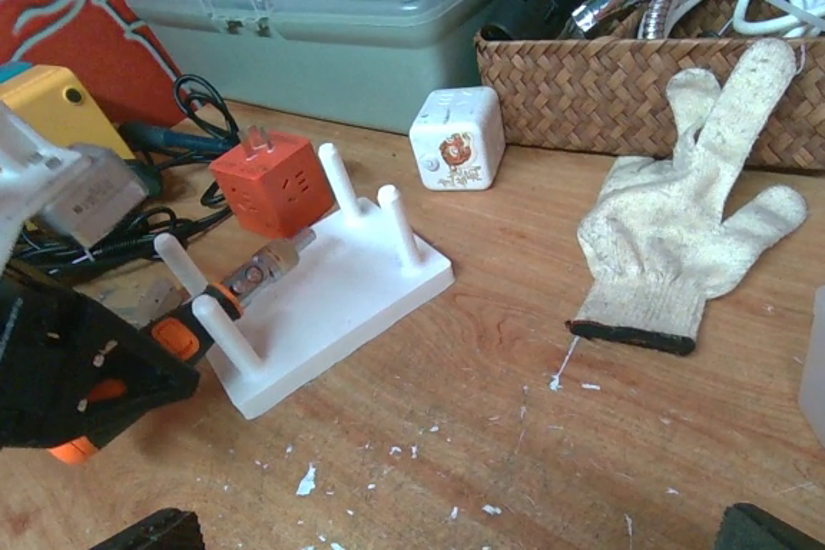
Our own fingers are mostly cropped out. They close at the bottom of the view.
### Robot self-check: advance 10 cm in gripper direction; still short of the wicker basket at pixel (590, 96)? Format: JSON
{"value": true}

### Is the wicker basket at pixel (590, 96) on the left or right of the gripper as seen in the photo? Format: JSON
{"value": "right"}

